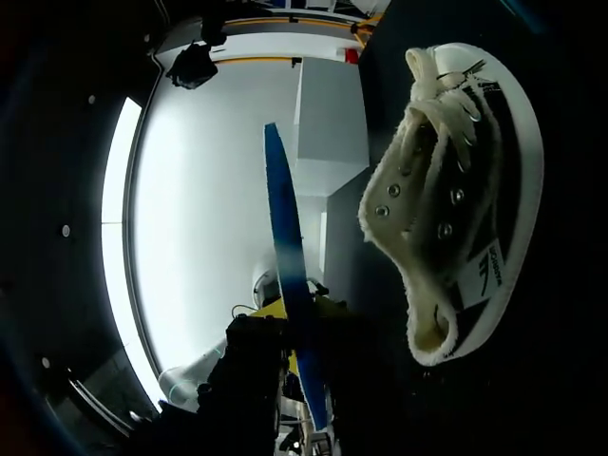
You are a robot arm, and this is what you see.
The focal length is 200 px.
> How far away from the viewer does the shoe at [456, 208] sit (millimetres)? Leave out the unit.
74
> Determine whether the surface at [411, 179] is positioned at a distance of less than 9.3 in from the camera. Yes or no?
yes
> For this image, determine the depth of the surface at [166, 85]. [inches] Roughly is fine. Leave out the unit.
57
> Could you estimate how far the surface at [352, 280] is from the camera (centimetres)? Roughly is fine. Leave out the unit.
44
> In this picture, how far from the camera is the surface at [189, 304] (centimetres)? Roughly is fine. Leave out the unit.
160
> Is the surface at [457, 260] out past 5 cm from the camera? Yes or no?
yes
